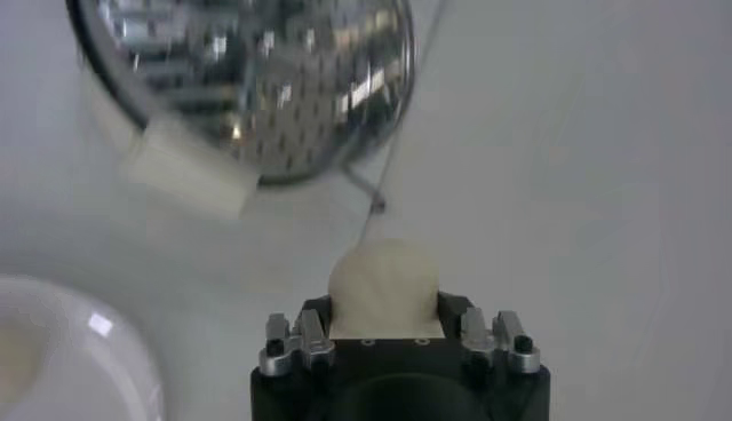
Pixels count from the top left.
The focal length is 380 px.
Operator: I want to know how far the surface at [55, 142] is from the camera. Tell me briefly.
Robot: Depth: 381 mm.
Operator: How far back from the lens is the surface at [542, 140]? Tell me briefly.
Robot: Its depth is about 768 mm.
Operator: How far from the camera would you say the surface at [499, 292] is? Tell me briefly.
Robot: Roughly 688 mm from the viewpoint.
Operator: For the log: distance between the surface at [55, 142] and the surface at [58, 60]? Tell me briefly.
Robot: About 88 mm apart.
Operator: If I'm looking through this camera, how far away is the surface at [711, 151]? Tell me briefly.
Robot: It's about 959 mm away.
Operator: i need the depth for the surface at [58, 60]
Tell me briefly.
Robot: Close to 389 mm.
